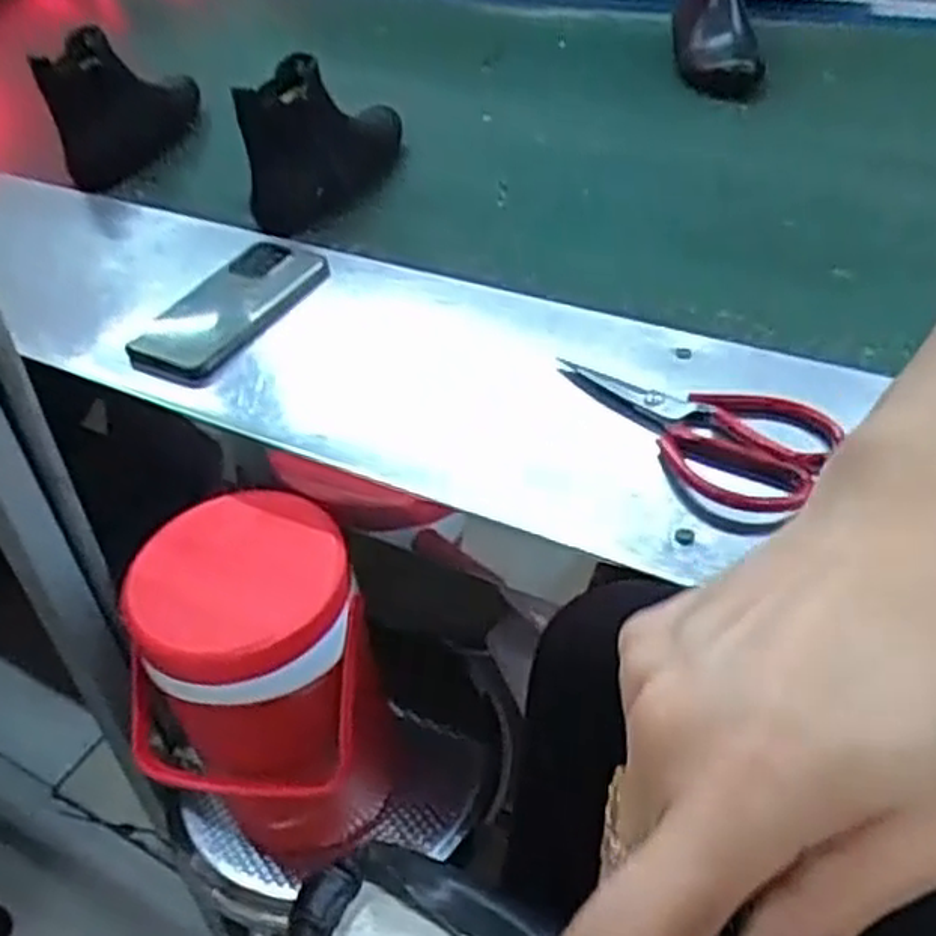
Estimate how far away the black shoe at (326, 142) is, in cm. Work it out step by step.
Edge pixels: (297, 52), (297, 235)
Physical span parallel to the image plane ≈ 18.2 cm
Span in pixels = 235 − 52 = 183 px
Focal length ≈ 990 px
Depth = focal length × physical span / span in pixels = 990 × 18.2 / 183 = 98.5 cm
